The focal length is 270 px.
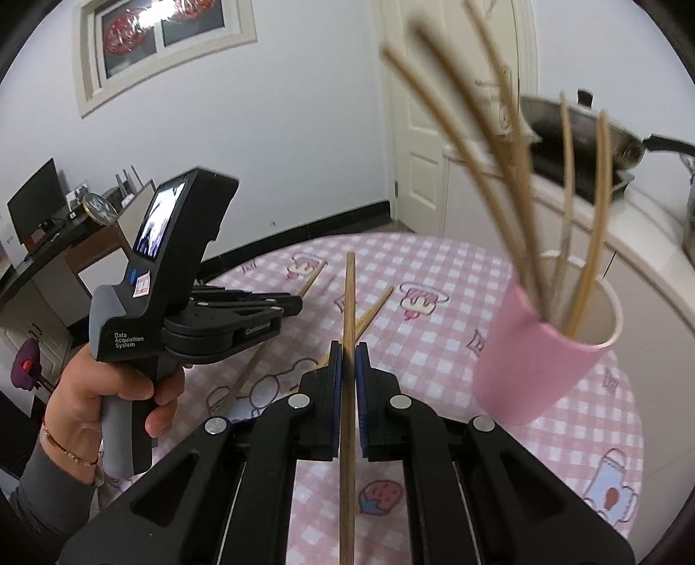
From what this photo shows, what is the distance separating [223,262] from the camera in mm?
1546

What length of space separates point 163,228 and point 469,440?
0.15 meters

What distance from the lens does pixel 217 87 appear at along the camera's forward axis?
0.96 metres

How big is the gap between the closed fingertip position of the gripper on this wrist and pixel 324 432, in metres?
0.06

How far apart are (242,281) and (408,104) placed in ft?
4.33

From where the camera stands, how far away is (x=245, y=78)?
0.98 meters

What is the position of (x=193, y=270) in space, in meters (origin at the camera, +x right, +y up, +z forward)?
(-0.078, 0.006, 0.122)

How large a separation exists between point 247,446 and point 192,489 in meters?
0.02

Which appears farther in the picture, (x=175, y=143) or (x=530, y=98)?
(x=175, y=143)

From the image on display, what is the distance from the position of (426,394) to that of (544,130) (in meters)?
0.52

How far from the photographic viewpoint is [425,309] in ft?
0.85

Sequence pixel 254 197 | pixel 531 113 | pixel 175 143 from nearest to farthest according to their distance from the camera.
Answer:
pixel 531 113, pixel 175 143, pixel 254 197

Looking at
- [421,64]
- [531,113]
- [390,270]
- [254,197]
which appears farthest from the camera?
[254,197]

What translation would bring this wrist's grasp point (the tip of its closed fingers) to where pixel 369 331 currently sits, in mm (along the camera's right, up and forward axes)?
(21, -9, 118)

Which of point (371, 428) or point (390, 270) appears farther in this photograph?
point (390, 270)

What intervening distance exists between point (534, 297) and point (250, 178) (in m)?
1.49

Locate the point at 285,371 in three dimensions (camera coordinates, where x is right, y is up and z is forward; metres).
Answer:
(-0.053, -0.078, 0.223)

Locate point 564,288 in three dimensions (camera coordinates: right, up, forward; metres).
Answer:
(0.153, -0.004, 0.141)

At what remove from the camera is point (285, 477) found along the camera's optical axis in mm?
50

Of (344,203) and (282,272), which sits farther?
(344,203)

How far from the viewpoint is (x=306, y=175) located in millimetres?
1453

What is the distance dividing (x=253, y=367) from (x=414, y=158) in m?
1.41

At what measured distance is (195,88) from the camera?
2.987 feet

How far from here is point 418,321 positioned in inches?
9.73

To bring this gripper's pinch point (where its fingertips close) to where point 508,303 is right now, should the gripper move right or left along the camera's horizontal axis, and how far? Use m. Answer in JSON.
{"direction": "right", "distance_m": 0.094}

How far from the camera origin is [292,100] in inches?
45.27

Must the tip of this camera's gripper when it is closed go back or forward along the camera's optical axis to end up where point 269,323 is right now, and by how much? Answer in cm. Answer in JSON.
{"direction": "forward", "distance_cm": 3.4}
